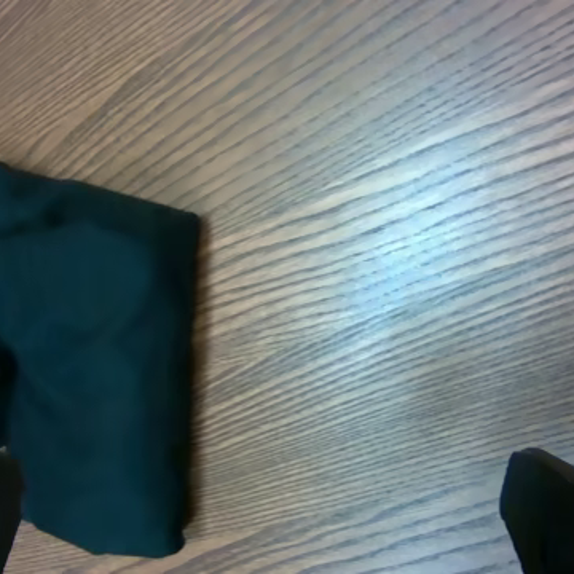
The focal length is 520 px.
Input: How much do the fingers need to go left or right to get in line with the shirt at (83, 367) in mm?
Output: Left by 106 millimeters
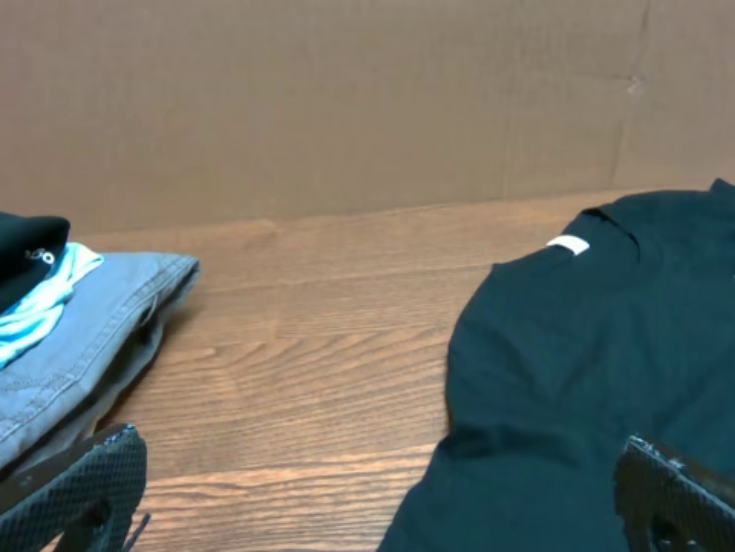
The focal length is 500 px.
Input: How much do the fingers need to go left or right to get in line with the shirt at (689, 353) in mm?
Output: Right by 225 millimeters
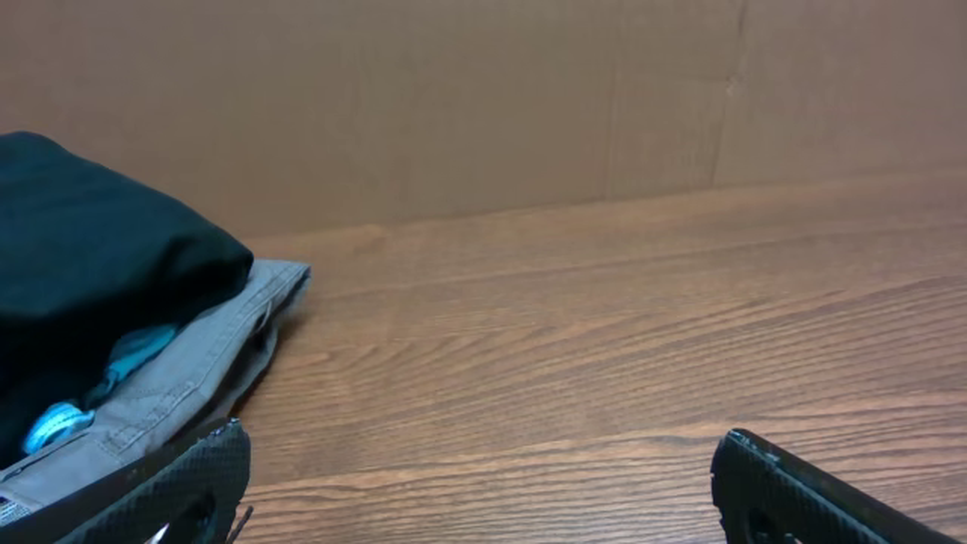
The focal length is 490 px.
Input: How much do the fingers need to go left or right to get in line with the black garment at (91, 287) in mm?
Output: Left by 201 millimeters
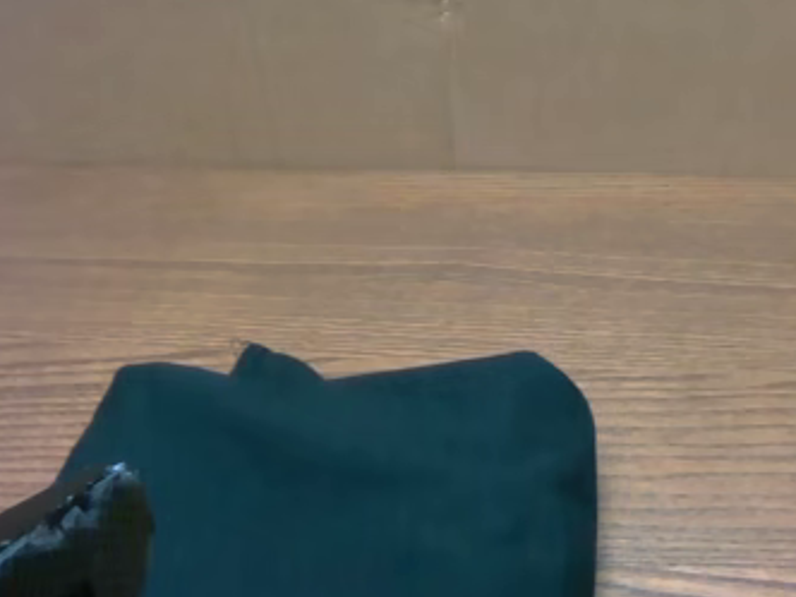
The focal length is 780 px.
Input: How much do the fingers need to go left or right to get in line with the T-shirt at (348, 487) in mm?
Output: Left by 55 millimeters
